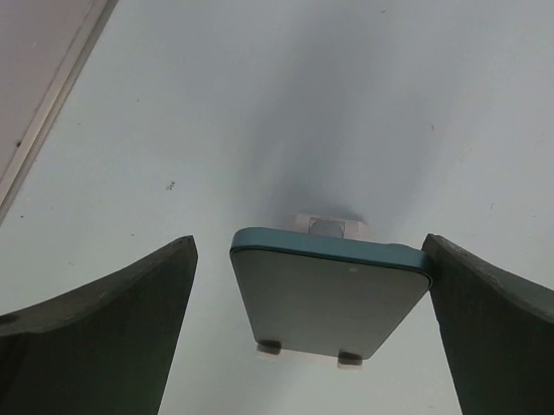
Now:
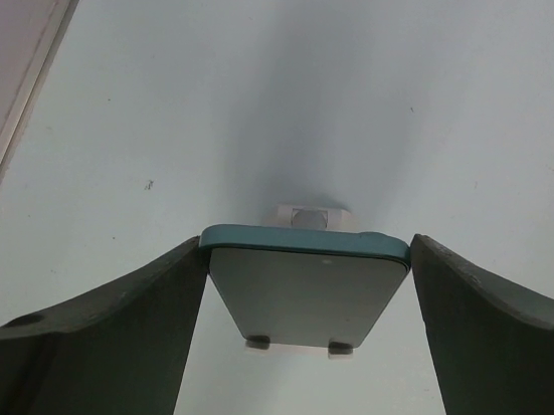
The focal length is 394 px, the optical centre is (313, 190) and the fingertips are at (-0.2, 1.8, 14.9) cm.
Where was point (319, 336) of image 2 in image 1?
[330, 344]
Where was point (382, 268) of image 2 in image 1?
[404, 280]
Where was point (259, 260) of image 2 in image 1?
[285, 264]
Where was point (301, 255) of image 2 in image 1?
[328, 261]
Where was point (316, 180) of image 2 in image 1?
[332, 190]
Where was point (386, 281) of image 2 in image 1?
[407, 294]
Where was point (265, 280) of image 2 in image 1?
[289, 284]
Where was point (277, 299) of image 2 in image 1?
[296, 304]
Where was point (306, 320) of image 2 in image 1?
[321, 326]
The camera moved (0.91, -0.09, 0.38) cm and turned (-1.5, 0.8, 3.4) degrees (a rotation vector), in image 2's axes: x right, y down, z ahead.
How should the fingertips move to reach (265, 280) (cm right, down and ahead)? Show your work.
Same point in image 1: (289, 284)
Lens distortion: small
Corrected for the turn = (289, 284) rotated by (1.5, -0.8, -3.4) degrees = (289, 275)
Parallax in x = 289 − 265 = 24 px
Pixels from centre = 289 − 313 = -24 px
Depth = (focal length × move right − pixels from centre × move ahead) ÷ parallax = (394 × 0.91 − (-24) × 0.38) ÷ 24 = (358.54 − (-9.12)) ÷ 24 = 367.66 ÷ 24 = 15.3 cm
Right of the camera = (x − centre x) × depth ÷ focal length = (265 − 313) × 15.3 ÷ 394 = -1.9 cm
Down from the camera = (y − centre y) × depth ÷ focal length = (280 − 190) × 15.3 ÷ 394 = 3.5 cm
From the fingertips = (right, down, depth) − fingertips = (-1.9, 3.5, 15.3) − (-0.2, 1.8, 14.9) = (-1.7, 1.7, 0.4) cm
If I closed now, would that point be between the fingertips? maybe
